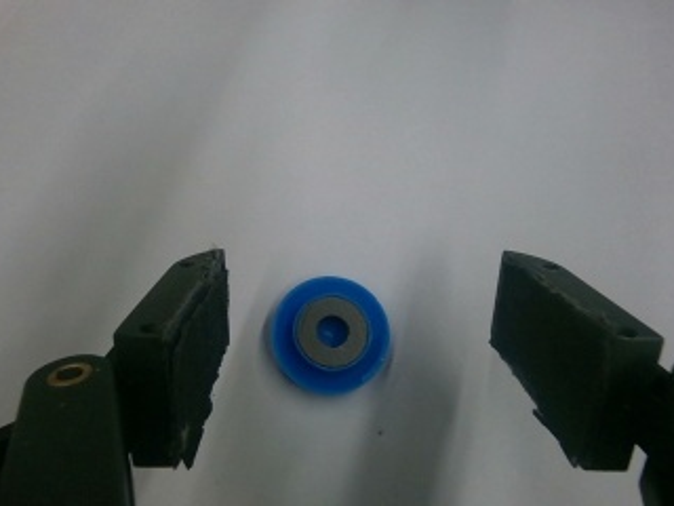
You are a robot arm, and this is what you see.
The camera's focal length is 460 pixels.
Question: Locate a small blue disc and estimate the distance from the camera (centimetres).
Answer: [333, 336], 11.6 centimeters

